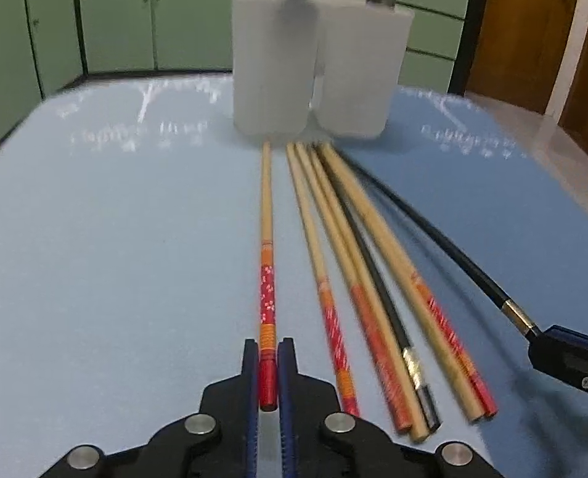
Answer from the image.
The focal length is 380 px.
Q1. Find the difference in distance from the camera, the point at <148, 12> versus the point at <191, 221>.
(a) 20.0 centimetres
(b) 38.2 centimetres
(c) 73.2 centimetres
(d) 140.1 centimetres
A1. d

Q2. Find the difference in distance from the camera, the point at <555, 54> versus the point at <489, 149>.
(a) 162.2 centimetres
(b) 347.0 centimetres
A2. a

Q3. Find the difference in distance from the camera, the point at <200, 42> versus the point at <372, 39>.
(a) 148.0 centimetres
(b) 285.0 centimetres
A3. a

Q4. If I drew a straight line from the point at <191, 221> to the point at <489, 149>, how long would it be?
(a) 14.6 centimetres
(b) 31.8 centimetres
A4. b

Q5. Measure how far the point at <372, 39> and the point at <148, 12> are from each other.
(a) 376.0 centimetres
(b) 746.3 centimetres
(c) 189.4 centimetres
A5. c

Q6. Work out how far the point at <556, 200> is from the camera's viewpoint.
(a) 63.7 centimetres
(b) 31.1 centimetres
A6. b

Q7. Find the real distance, not the image one, between the point at <556, 200> and the point at <200, 42>.
(a) 91.7 centimetres
(b) 190.3 centimetres
A7. b

